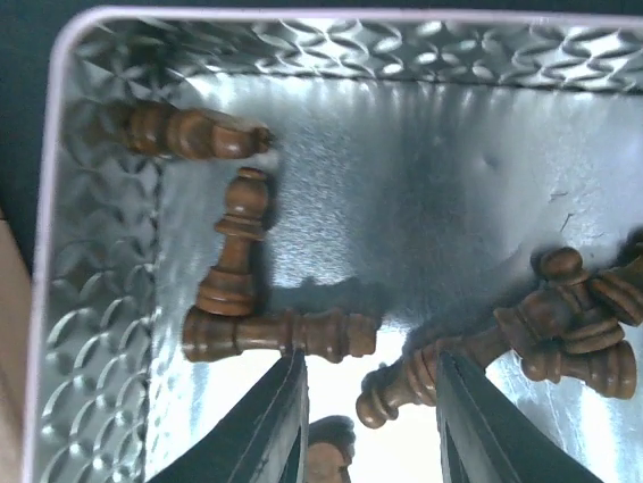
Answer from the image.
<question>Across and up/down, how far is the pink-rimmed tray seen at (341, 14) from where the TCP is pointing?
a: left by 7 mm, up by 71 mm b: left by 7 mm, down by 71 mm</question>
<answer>a</answer>
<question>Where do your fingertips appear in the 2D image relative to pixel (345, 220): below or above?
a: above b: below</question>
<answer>b</answer>
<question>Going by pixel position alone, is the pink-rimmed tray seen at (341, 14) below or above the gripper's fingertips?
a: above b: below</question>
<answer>a</answer>
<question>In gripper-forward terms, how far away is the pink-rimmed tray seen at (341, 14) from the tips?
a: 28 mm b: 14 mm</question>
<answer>a</answer>
